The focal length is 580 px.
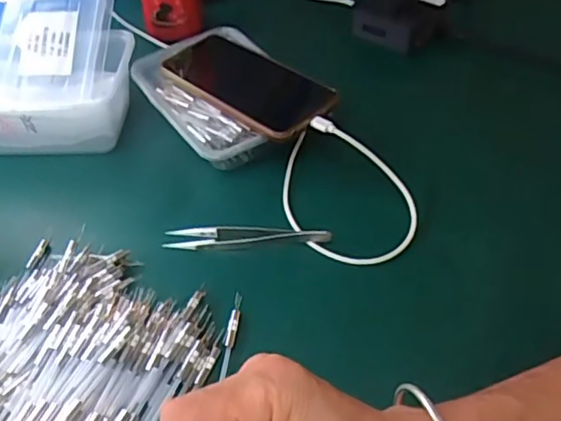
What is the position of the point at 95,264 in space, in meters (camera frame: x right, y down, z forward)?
(-0.137, 0.040, 0.418)

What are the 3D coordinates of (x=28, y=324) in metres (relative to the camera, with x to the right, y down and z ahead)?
(-0.168, 0.076, 0.372)

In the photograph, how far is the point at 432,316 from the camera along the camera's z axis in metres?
0.412

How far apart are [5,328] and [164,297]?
0.360ft

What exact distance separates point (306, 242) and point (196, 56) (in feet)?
1.119

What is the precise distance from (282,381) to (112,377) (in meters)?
0.162

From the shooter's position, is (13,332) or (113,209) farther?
(113,209)

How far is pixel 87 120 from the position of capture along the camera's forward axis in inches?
19.77

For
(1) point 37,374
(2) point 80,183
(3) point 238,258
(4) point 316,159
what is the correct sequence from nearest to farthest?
(1) point 37,374, (3) point 238,258, (4) point 316,159, (2) point 80,183

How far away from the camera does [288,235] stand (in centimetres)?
44.1

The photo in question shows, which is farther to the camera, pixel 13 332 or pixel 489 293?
pixel 489 293

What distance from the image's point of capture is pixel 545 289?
1.343 ft

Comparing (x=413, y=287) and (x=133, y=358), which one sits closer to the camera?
(x=133, y=358)

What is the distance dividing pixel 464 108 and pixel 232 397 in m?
0.427

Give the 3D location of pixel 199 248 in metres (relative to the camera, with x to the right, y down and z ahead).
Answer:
(-0.062, 0.029, 0.441)

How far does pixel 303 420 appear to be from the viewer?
0.224m

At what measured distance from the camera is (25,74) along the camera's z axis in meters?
0.533

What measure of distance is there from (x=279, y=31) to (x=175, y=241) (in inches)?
14.14

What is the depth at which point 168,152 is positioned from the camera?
1.660 ft

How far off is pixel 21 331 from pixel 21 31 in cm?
31.7

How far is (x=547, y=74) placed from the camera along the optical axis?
562 millimetres

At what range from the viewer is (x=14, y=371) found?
0.356 meters

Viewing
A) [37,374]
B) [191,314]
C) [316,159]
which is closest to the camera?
[37,374]
